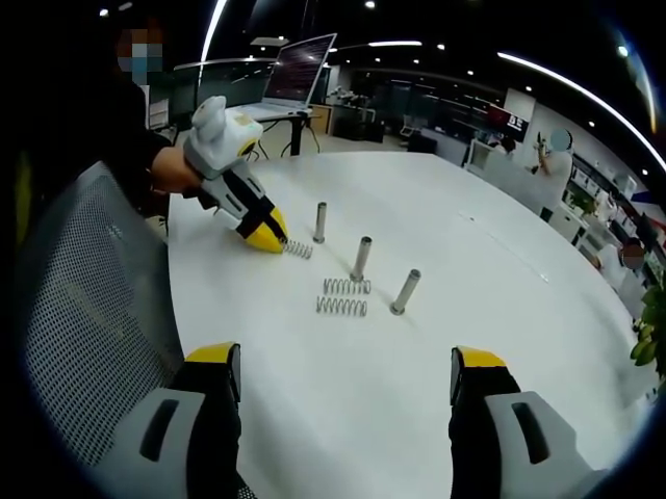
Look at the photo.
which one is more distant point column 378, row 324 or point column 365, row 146 I'd go with point column 365, row 146.
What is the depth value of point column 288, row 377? 16 cm or so.
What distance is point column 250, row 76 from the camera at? Somewhere near 362 cm.
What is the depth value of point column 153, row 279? That's 21 cm.
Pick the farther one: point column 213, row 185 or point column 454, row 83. Point column 454, row 83 is further.
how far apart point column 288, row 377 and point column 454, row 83 Roughly 555 cm.
